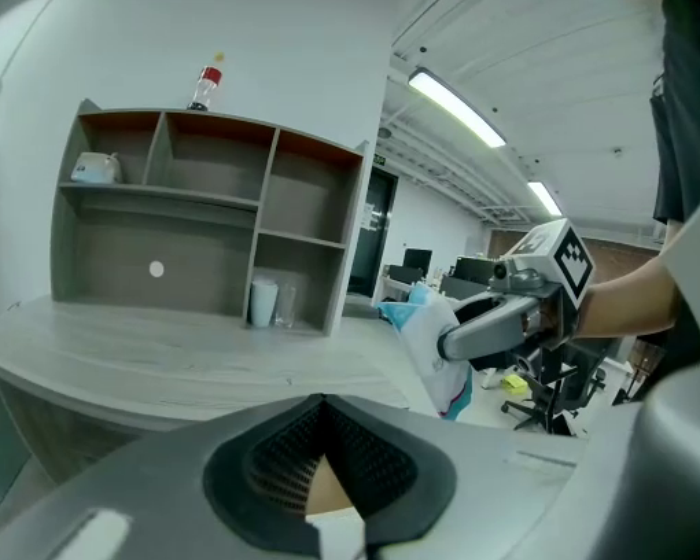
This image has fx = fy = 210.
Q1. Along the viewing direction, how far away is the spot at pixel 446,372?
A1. 175 millimeters

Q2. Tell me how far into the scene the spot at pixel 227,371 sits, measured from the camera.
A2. 325 millimeters

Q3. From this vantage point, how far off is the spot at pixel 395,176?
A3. 3776 millimeters

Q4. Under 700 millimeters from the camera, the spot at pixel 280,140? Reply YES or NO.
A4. YES

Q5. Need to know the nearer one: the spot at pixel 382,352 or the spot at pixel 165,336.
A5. The spot at pixel 165,336

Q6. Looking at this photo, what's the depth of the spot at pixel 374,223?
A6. 3805 millimeters

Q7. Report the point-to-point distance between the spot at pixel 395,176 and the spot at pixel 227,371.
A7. 4219 millimeters

